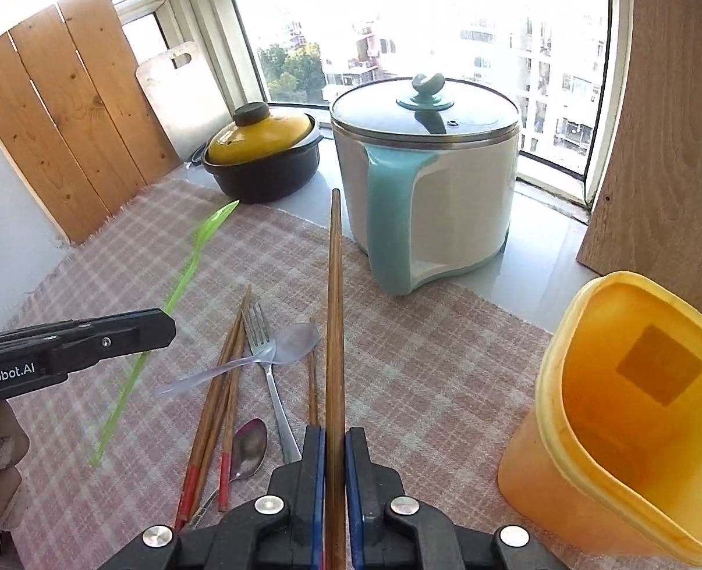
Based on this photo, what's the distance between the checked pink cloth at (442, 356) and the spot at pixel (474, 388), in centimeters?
approx 3.8 centimeters

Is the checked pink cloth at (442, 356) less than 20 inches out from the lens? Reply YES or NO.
YES

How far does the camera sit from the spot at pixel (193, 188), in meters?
It's roughly 0.542 meters from the lens.

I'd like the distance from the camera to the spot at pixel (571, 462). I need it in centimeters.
About 9.8 centimeters.

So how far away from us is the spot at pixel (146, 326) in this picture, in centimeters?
Estimated at 15.6 centimeters.

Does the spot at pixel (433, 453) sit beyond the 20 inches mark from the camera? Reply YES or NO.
NO

